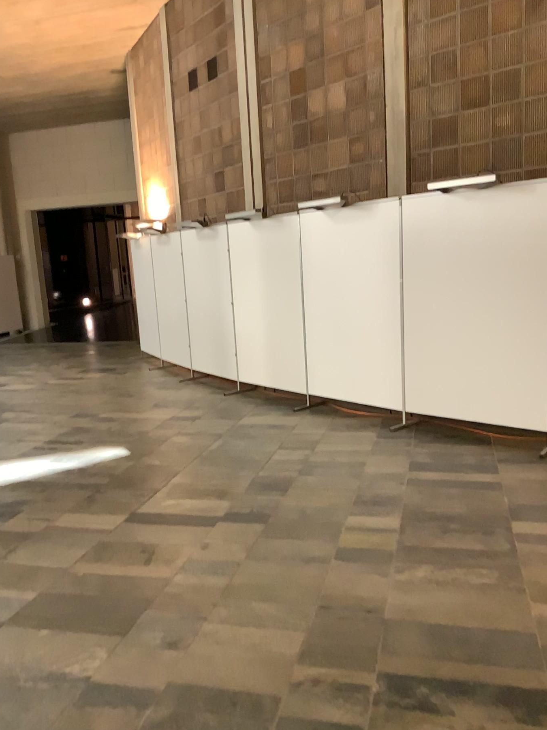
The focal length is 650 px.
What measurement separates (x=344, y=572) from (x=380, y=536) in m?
0.44

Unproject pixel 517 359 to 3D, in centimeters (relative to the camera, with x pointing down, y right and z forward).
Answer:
(-4, 185, 493)

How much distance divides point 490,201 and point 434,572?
2.94 metres

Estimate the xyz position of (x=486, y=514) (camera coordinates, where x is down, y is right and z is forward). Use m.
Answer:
(0.86, 1.23, 3.73)

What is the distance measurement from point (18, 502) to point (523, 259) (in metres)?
3.96

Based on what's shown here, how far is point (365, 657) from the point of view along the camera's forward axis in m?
2.49

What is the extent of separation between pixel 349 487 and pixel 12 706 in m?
2.46

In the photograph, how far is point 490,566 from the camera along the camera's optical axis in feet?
10.3

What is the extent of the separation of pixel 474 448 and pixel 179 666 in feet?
10.2

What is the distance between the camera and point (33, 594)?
314 centimetres

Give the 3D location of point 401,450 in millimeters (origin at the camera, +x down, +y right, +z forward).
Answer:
(656, 978, 4938)

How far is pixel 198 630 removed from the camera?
2746 mm

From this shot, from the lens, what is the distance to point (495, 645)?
8.31 ft

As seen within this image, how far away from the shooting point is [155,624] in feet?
9.22

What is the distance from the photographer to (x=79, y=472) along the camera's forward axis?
16.0 ft

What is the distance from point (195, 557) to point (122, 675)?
98cm

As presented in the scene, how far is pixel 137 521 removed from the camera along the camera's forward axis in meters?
3.94

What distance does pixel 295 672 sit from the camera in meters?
2.41
